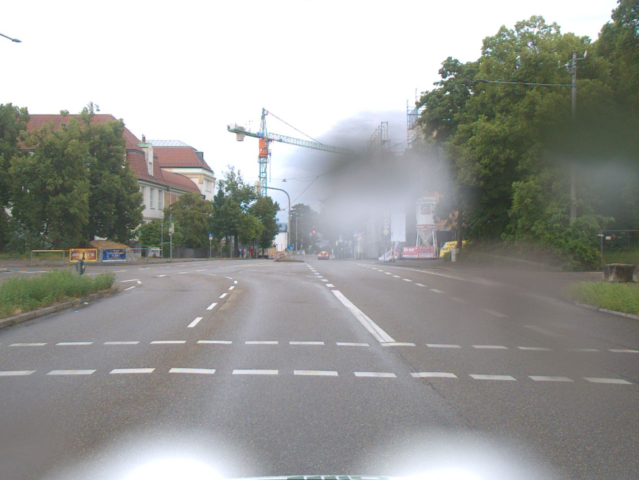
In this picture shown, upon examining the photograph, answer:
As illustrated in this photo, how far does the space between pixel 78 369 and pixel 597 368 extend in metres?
6.39

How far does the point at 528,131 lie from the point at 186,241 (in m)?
49.5

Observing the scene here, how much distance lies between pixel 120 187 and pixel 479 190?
3261 cm

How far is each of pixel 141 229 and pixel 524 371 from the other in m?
63.7

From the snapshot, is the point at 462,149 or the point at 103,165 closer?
the point at 462,149

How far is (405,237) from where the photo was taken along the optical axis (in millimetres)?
72130

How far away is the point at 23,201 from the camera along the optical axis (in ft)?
186

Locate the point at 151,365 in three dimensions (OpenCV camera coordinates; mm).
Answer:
(-2020, 1433, 7723)

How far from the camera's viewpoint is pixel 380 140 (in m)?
76.0

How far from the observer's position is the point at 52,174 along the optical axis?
48.7 meters

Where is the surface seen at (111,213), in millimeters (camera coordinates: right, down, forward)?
(-18827, -2267, 57844)

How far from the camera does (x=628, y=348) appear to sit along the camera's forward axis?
1004 cm

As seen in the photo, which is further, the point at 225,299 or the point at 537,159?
the point at 537,159

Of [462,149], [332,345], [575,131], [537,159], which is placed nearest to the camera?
[332,345]

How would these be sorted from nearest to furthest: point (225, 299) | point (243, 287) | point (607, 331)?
1. point (607, 331)
2. point (225, 299)
3. point (243, 287)

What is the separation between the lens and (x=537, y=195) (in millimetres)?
35218

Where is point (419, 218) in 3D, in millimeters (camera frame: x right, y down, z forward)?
(11052, -2265, 71582)

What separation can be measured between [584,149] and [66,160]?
37.2m

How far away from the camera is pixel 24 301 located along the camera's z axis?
1350 centimetres

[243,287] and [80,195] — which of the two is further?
[80,195]

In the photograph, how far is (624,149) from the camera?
789 inches

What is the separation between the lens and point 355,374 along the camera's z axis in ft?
24.4

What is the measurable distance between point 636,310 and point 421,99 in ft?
112
